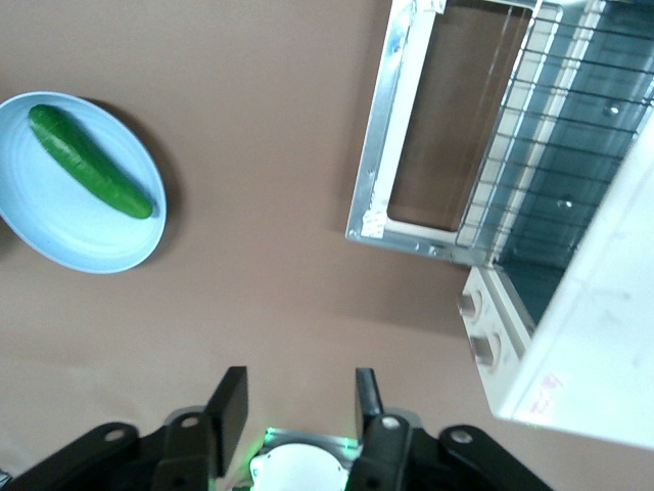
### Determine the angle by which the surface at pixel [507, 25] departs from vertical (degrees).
89°

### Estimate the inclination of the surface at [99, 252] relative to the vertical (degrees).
70°

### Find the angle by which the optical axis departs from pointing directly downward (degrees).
27°

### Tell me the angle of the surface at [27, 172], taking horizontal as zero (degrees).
6°

